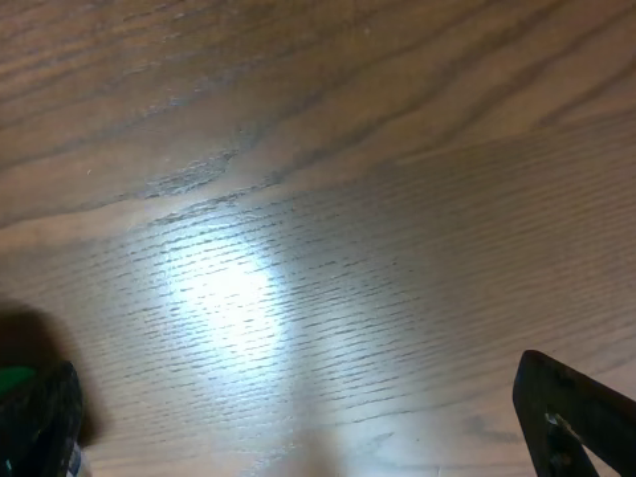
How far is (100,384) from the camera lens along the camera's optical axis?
0.250 m

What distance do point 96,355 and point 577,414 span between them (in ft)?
0.794

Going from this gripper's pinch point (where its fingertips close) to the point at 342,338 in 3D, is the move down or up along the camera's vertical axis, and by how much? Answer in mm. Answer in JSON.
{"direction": "down", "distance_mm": 23}

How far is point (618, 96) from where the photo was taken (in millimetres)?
200

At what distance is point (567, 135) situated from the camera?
20.6cm

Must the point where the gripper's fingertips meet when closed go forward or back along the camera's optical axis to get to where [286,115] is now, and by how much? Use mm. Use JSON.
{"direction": "forward", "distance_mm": 96}

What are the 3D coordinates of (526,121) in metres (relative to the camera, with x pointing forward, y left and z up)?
(0.201, -0.095, 0.053)

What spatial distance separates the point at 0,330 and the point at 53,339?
0.029m

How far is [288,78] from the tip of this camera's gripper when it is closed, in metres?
0.137

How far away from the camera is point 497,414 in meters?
0.284

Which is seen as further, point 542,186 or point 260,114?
point 542,186

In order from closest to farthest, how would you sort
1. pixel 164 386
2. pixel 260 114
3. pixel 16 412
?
pixel 16 412 → pixel 260 114 → pixel 164 386

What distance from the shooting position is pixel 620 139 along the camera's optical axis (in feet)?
0.687

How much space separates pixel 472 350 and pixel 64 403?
0.227m

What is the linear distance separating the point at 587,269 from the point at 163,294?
229mm

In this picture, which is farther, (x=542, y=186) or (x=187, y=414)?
(x=187, y=414)

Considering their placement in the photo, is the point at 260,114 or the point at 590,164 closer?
the point at 260,114

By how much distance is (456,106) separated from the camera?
0.643ft

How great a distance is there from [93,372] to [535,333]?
0.855ft

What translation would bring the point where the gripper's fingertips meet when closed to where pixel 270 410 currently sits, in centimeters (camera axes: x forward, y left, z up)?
(17.4, 2.3, -7.3)

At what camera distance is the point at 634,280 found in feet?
0.806

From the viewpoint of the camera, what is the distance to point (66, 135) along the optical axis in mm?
186

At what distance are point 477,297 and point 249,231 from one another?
13.0 cm

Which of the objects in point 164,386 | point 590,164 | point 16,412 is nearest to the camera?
point 16,412

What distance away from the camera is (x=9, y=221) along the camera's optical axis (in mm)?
201

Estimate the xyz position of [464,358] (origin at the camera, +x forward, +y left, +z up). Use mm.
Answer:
(261, -86, -71)

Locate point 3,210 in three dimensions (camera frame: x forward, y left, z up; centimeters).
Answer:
(19.8, 15.4, 1.4)
